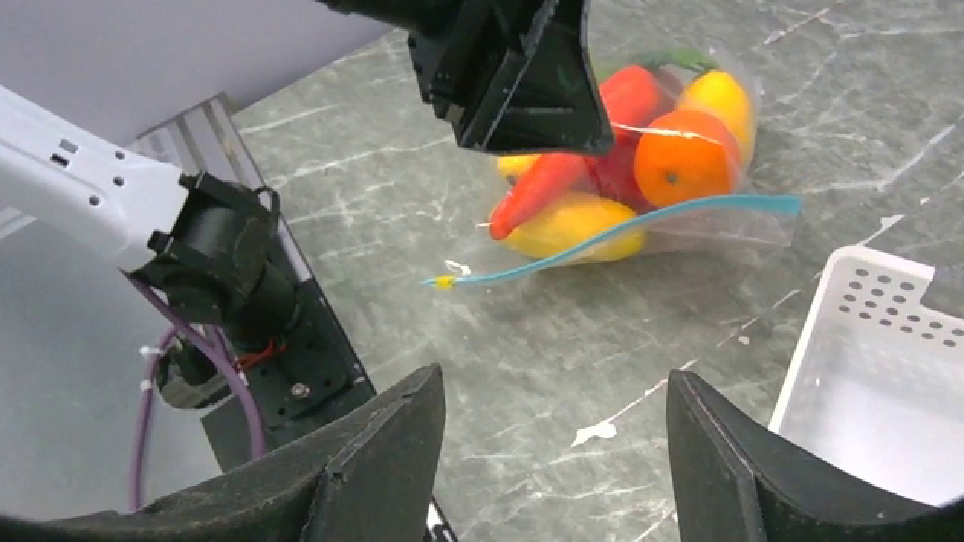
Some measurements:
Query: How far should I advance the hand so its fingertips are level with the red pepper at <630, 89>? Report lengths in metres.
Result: 0.356 metres or so.
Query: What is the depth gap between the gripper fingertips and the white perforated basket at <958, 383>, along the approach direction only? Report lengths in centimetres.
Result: The white perforated basket at <958, 383> is 17.6 centimetres ahead.
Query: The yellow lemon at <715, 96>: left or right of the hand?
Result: Right.
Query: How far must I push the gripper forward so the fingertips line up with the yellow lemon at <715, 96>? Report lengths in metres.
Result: Looks like 0.361 metres.
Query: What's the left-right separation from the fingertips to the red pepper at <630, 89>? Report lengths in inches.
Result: 1.6 inches right.
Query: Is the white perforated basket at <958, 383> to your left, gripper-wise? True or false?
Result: false
